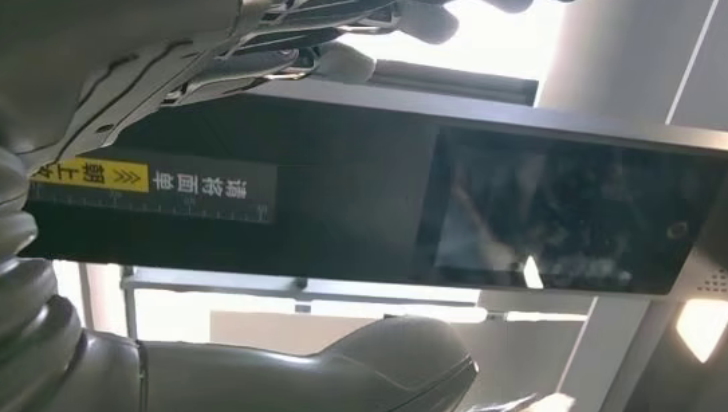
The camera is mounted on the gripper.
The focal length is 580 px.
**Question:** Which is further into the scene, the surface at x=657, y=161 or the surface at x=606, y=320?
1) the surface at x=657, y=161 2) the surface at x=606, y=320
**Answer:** 2)

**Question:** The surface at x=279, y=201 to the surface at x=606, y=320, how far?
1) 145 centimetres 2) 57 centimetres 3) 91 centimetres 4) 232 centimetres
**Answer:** 1)

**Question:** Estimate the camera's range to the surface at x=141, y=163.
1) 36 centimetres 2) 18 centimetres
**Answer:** 1)

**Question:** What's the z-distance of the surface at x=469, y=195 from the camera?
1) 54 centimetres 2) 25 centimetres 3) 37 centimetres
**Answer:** 3)

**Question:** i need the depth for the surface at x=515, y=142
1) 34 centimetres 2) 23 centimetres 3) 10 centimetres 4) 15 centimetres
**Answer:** 1)

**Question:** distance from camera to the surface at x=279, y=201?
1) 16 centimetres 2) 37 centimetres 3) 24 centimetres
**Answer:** 2)

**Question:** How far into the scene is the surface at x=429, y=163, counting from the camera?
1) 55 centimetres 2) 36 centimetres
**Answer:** 2)

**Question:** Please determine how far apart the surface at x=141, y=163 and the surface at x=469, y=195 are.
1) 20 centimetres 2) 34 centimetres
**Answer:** 1)

